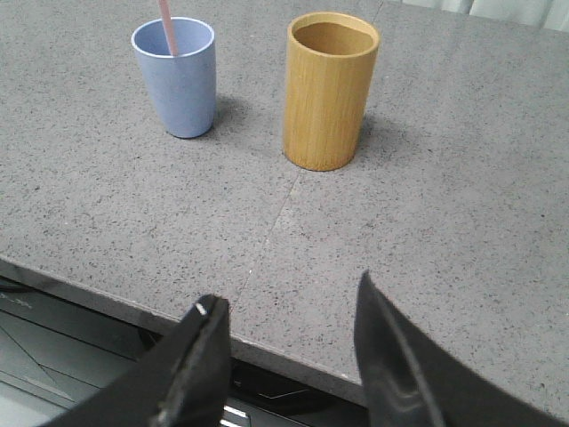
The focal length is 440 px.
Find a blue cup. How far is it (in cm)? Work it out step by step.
Position in the image: (180, 82)
Edge pixels: (144, 79), (215, 75)
Size in the image = √((215 - 144)² + (79 - 75)²) = 71 px
True size ≈ 6.9 cm
Distance = focal length × true size / size in the image = 440 × 6.9 / 71 = 42.8 cm
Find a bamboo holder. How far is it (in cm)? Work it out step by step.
Position in the image: (332, 46)
Edge pixels: (287, 89), (367, 93)
Size in the image = √((367 - 287)² + (93 - 89)²) = 80 px
True size ≈ 7.5 cm
Distance = focal length × true size / size in the image = 440 × 7.5 / 80 = 41.2 cm
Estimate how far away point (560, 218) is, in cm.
42.4
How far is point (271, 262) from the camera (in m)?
0.380
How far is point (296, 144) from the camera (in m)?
0.443
